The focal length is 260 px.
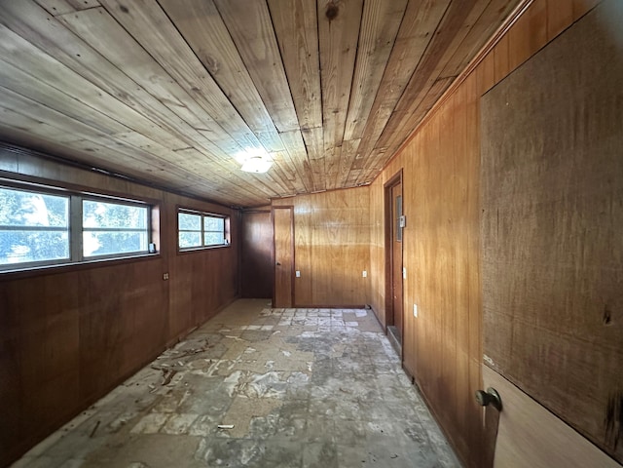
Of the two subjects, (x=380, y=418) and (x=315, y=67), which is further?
(x=380, y=418)

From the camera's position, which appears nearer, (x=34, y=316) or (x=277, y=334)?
(x=34, y=316)

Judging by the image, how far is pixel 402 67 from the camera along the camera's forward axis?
1216mm

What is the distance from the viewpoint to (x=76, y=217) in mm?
2197

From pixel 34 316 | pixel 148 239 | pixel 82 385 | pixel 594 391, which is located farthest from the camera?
pixel 148 239

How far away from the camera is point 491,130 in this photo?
3.24 feet

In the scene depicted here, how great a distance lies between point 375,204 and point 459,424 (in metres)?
3.22

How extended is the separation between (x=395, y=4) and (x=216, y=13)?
590 millimetres

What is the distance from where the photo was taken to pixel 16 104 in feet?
4.01

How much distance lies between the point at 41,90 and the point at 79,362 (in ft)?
6.92

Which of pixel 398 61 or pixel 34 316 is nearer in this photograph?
pixel 398 61

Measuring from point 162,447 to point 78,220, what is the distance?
1914 mm

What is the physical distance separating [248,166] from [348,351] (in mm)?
2418

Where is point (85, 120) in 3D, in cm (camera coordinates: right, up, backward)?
(-126, 63, -142)

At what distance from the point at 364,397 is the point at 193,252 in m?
3.13

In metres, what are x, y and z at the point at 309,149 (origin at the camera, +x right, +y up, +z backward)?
(-0.02, 0.77, -2.32)

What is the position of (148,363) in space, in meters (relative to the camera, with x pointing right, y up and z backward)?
(-1.85, -1.47, -2.90)

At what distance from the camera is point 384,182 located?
11.6 feet

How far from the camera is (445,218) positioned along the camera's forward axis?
5.51 feet

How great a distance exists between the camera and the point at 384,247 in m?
3.67

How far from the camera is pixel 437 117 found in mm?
1735

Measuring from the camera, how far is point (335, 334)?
3643mm

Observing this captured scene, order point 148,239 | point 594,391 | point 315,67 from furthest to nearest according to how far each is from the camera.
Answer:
point 148,239 > point 315,67 > point 594,391
